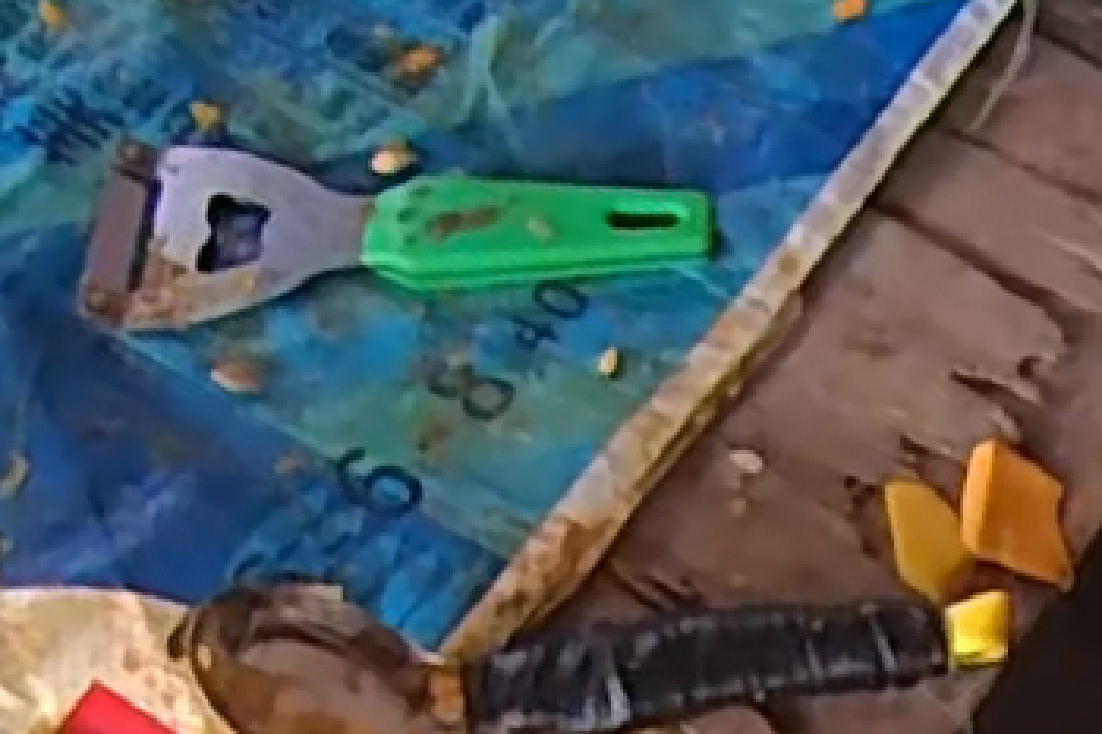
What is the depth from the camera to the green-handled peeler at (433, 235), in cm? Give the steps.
Edge pixels: (93, 219), (712, 252)
Physical span across the line of sight ≈ 15.3 cm
Span in pixels = √((712 - 93)² + (252 - 219)²) = 620 px
Focal length ≈ 2050 px
Distance from the camera = focal length · physical span / span in pixels = 2050 · 15.3 / 620 = 50.6 cm
